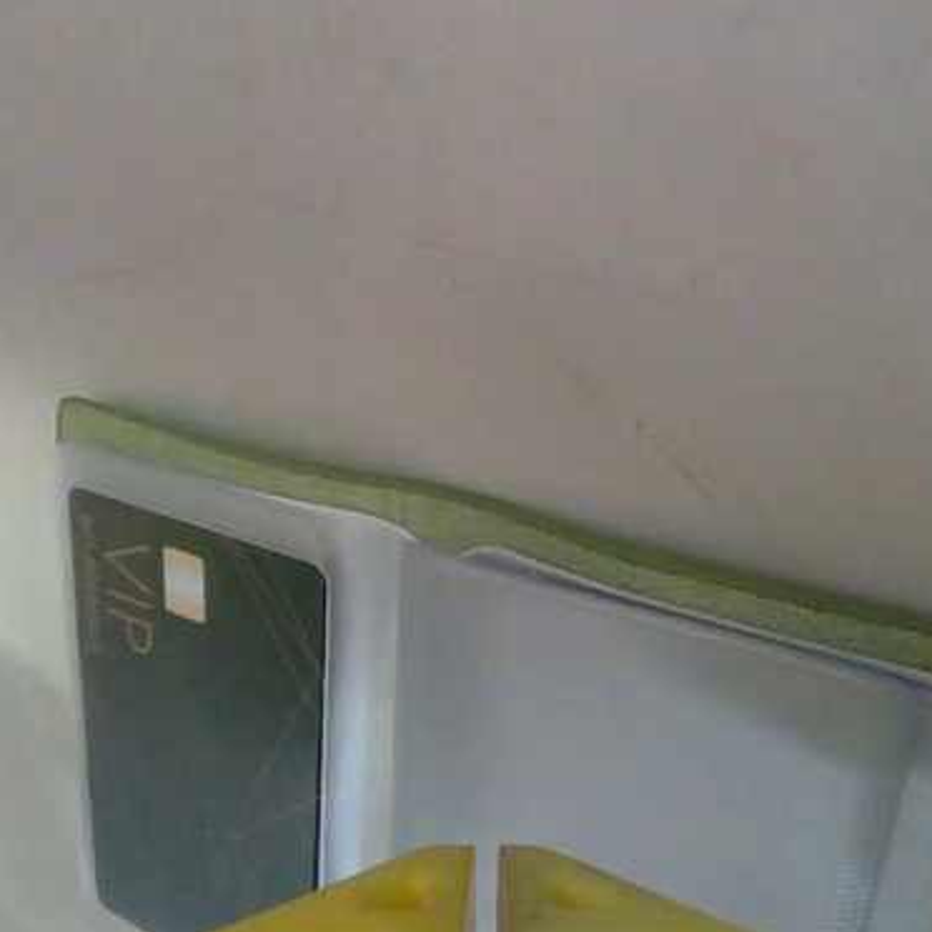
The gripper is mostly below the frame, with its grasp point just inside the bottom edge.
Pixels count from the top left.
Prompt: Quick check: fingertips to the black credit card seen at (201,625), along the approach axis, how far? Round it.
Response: 7 centimetres.

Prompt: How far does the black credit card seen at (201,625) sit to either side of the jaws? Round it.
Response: Around 5 centimetres left.

